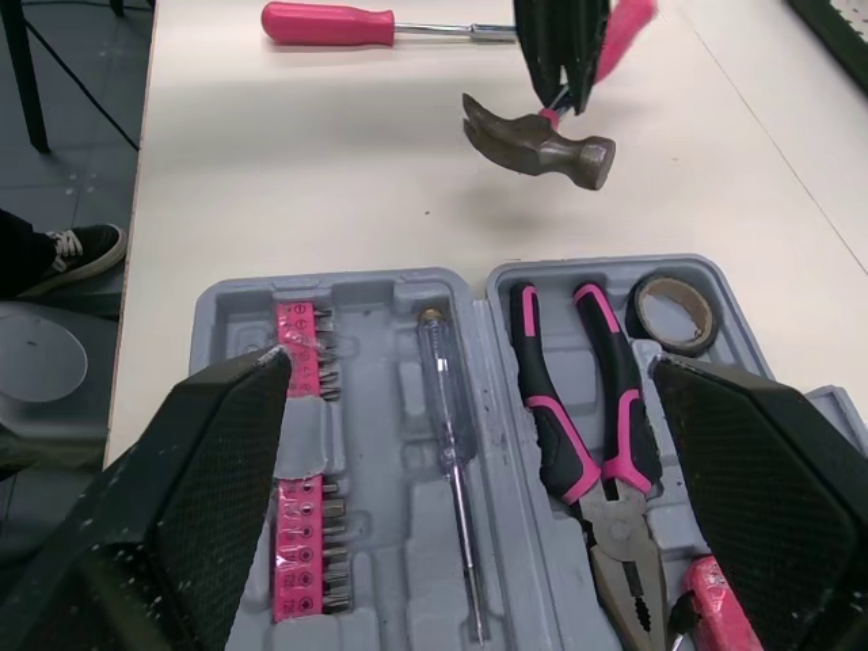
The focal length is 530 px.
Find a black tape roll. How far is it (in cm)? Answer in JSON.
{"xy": [661, 285], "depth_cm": 25.3}
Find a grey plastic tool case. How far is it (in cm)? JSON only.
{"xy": [369, 440], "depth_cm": 21.1}
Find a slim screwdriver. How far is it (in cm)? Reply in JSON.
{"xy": [293, 23], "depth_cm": 33.6}
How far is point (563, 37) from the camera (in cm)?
22.9
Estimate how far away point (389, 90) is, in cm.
33.3
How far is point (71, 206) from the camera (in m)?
1.134
